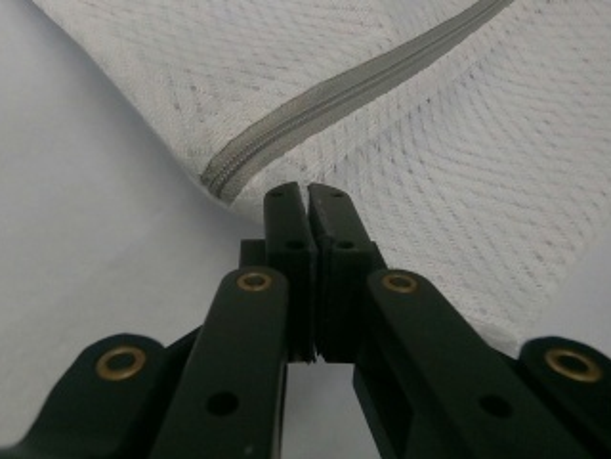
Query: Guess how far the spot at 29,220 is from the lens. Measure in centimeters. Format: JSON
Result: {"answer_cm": 12.0}
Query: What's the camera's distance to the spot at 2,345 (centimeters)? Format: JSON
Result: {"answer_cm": 10.7}
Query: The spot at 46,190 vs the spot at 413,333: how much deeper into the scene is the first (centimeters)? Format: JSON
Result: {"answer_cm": 6.0}
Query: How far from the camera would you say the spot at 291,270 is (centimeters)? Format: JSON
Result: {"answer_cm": 8.2}
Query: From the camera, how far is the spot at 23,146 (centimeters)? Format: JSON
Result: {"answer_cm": 12.8}
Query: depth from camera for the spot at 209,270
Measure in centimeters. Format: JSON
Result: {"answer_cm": 12.8}
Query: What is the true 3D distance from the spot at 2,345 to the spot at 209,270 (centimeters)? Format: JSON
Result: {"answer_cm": 6.0}
